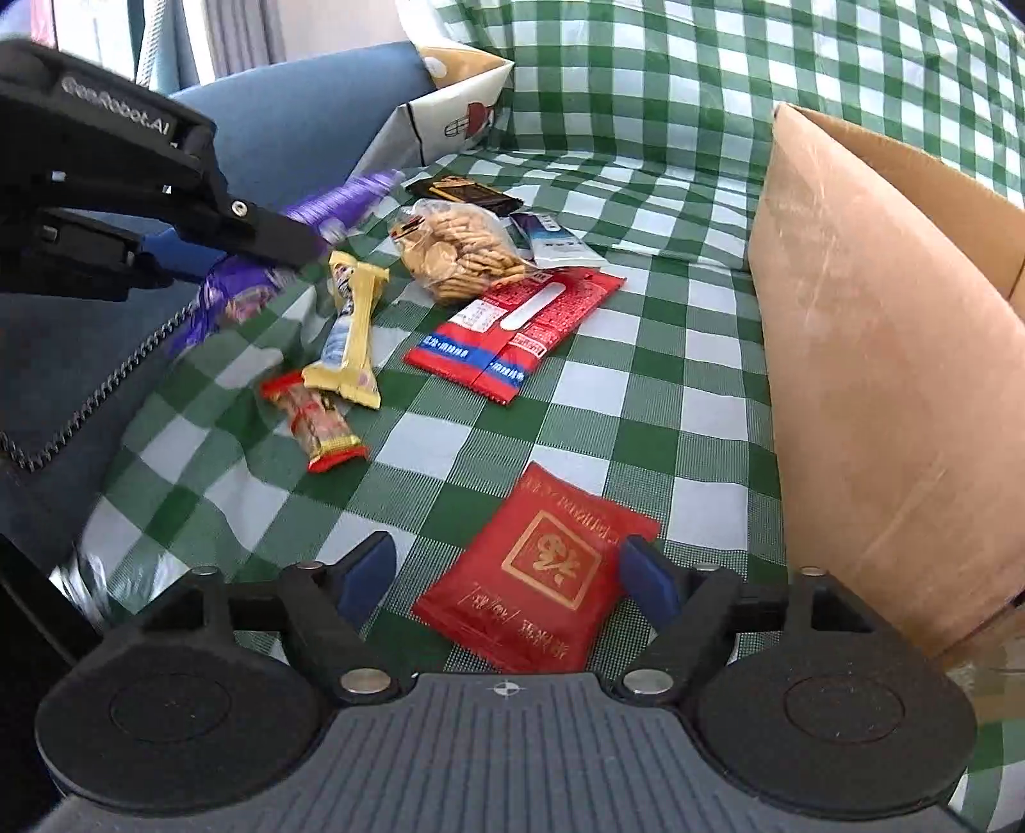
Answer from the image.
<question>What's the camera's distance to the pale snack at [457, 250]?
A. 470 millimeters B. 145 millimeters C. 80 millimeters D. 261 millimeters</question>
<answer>D. 261 millimeters</answer>
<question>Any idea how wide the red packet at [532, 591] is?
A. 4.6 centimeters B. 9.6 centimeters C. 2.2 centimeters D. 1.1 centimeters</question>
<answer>A. 4.6 centimeters</answer>
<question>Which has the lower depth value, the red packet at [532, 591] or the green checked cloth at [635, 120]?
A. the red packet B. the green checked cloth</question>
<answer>A. the red packet</answer>
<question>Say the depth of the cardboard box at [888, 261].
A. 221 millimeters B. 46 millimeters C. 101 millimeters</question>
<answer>C. 101 millimeters</answer>
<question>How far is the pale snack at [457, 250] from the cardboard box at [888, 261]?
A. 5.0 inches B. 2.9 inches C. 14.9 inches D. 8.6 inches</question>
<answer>D. 8.6 inches</answer>
